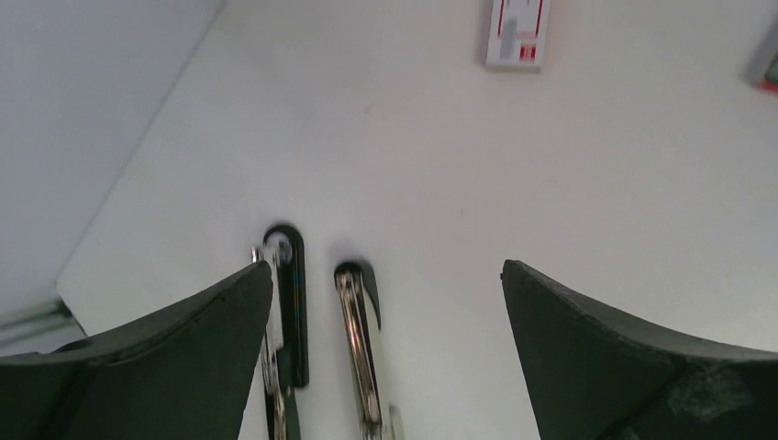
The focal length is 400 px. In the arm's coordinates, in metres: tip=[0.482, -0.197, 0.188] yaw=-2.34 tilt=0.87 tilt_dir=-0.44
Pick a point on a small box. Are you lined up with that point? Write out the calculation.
Small box: at (514, 50)
Spot straight below the gripper: (468, 231)
Gap right in the picture ≈ 0.034 m
Gap up in the picture ≈ 0.129 m
Picture right, in the arm's axes = (cos(yaw), sin(yaw)) = (cos(-2.34), sin(-2.34)) = (-0.696, -0.718)
Picture up, in the arm's axes = (-sin(yaw), cos(yaw)) = (0.718, -0.696)
Move = gap right · picture right + gap up · picture up = 0.034 · (-0.696, -0.718) + 0.129 · (0.718, -0.696) = (0.069, -0.114) m
New position = tip + move = (0.482, -0.197) + (0.069, -0.114) = (0.551, -0.311) m
Distance to move = √(0.069² + (-0.114)²) = 0.133 m
Lined up (within 0.02 m)? 0.133 ≥ 0.02, so no
